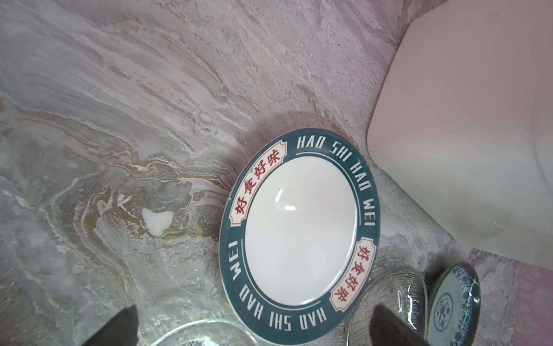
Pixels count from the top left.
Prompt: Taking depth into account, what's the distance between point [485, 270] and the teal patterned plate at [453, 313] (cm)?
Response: It comes to 12.2 cm.

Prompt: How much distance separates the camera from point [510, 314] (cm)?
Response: Depth: 54.0 cm.

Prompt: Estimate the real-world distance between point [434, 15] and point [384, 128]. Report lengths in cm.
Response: approx 13.2 cm

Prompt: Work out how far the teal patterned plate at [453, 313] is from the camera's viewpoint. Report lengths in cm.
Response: Roughly 40.3 cm.

